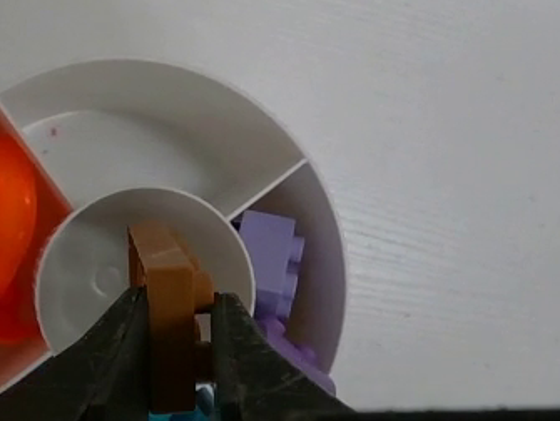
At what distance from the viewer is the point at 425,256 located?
0.355 m

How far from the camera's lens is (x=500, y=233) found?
0.373 metres

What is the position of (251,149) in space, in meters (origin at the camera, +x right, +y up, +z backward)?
(-0.011, 0.022, -0.239)

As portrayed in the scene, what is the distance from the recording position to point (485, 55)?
1.236ft

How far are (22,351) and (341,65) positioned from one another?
21.4cm

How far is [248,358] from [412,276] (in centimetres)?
26.2

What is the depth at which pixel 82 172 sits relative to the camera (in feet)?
0.885

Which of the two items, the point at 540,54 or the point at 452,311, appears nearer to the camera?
the point at 452,311

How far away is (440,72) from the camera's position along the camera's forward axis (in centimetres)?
36.5

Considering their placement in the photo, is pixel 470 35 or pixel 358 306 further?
pixel 470 35

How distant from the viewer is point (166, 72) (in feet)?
0.713

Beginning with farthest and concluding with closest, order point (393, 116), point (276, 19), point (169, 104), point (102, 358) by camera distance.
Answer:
point (393, 116) > point (276, 19) > point (169, 104) > point (102, 358)

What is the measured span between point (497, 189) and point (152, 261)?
278mm

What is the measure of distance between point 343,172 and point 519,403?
0.163 meters

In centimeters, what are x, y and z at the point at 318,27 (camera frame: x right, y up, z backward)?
(1.9, 9.3, -34.0)

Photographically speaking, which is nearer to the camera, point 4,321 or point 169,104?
point 4,321

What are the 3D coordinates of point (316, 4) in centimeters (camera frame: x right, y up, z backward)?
(1.8, 10.5, -34.0)

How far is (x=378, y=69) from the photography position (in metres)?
0.351

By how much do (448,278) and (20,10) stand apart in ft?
0.827

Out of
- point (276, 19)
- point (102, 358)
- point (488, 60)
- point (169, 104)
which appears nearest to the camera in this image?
point (102, 358)

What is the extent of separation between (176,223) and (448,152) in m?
0.212

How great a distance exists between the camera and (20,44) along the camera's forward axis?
28.4 cm

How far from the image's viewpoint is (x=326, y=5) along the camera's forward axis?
342mm
